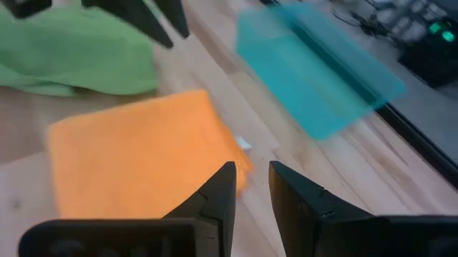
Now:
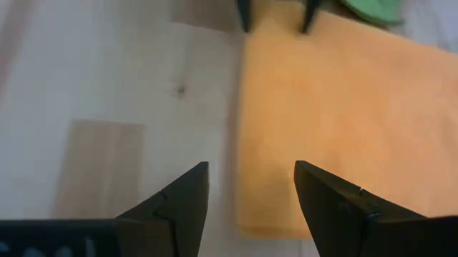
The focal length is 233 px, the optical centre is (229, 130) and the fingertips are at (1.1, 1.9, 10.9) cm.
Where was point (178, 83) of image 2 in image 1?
[14, 201]
